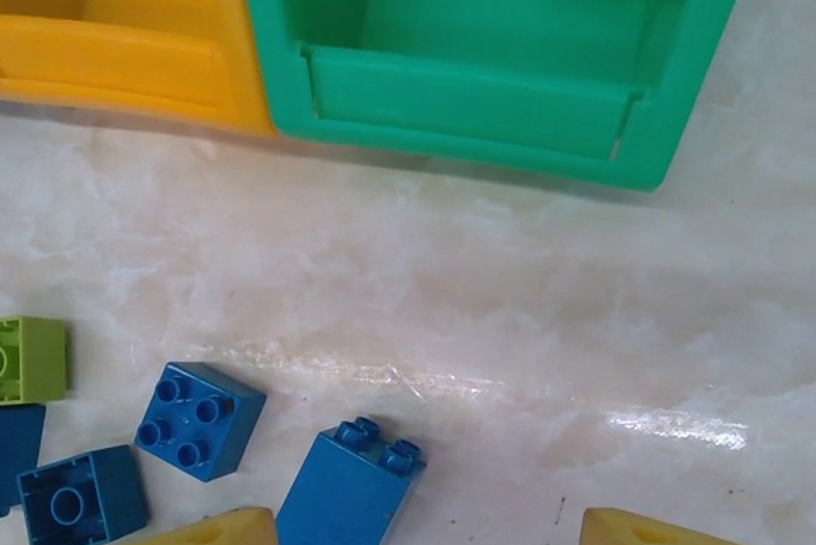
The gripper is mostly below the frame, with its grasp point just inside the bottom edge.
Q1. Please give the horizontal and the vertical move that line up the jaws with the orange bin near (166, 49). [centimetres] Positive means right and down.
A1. [-8.1, -7.6]

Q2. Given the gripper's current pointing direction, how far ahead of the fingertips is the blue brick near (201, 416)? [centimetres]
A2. 8.5

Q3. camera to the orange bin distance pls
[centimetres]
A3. 17.1

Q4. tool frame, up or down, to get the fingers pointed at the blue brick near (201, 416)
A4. down

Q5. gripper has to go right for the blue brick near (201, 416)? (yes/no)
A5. no

